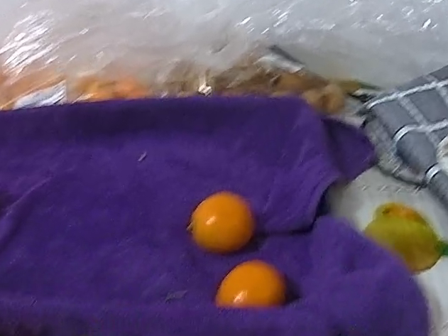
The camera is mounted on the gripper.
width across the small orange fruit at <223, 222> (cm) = 4
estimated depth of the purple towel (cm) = 27
